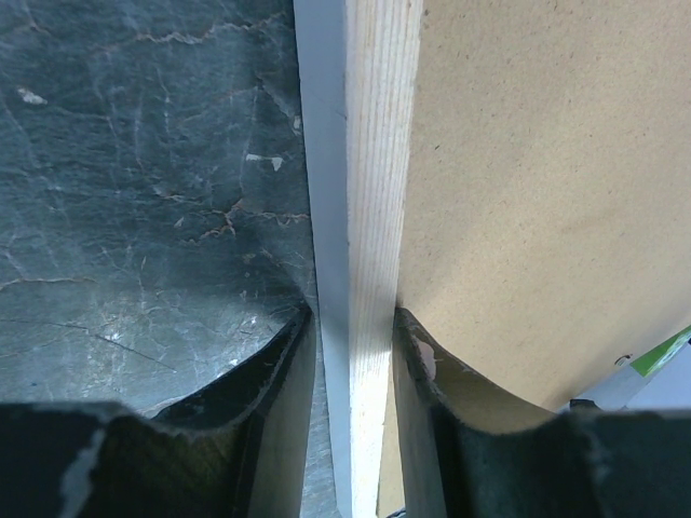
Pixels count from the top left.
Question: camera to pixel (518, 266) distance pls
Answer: 17.0 centimeters

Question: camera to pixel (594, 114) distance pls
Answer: 13.6 centimeters

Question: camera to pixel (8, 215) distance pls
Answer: 8.7 centimeters

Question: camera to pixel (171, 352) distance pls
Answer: 13.0 centimeters

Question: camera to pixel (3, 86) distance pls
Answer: 7.4 centimeters

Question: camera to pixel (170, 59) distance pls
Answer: 8.3 centimeters

